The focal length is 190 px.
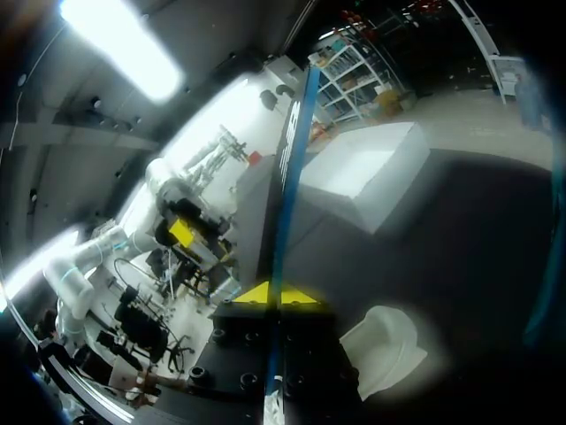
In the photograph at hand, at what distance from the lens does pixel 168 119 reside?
360.7 cm

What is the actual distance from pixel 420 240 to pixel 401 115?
3.074m

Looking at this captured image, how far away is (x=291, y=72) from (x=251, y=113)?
174.9 cm

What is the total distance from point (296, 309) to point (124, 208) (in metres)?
5.398

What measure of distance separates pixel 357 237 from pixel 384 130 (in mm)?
301

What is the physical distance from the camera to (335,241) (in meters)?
0.429

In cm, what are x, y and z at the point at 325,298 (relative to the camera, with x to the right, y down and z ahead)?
(9.3, 16.4, 33.0)

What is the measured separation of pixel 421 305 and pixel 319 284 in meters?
0.219

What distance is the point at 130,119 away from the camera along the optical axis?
255.1cm

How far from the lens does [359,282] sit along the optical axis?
300 millimetres

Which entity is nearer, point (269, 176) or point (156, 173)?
point (156, 173)

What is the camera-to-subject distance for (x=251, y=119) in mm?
4159

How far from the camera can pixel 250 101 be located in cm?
404.3

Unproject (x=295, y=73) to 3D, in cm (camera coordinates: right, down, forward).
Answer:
(50.8, -388.7, 405.6)

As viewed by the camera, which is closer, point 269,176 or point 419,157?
point 419,157

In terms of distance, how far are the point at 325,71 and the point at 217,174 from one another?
3.349 m

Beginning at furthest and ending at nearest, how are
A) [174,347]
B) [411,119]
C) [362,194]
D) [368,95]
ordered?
[368,95]
[411,119]
[174,347]
[362,194]

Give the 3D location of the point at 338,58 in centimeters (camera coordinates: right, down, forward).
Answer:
(112.1, -286.0, 241.3)

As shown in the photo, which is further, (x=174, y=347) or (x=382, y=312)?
(x=174, y=347)

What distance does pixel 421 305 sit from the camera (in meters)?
0.181

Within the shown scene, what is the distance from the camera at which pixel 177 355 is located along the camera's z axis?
1.671 meters

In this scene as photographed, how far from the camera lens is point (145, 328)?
1536mm

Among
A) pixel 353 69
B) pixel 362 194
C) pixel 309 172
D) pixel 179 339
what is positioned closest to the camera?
pixel 362 194
